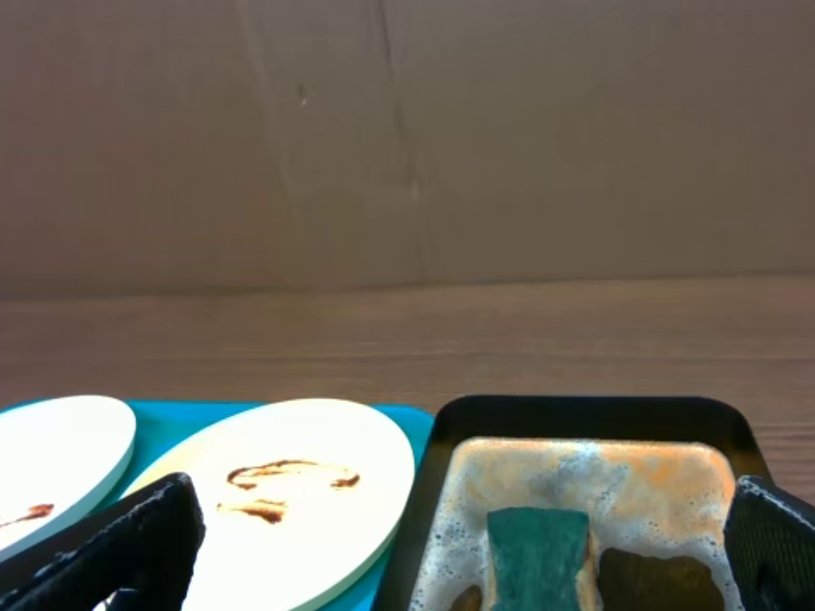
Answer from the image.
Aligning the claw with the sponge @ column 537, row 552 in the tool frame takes 1 inch to the right and 6 inches down.
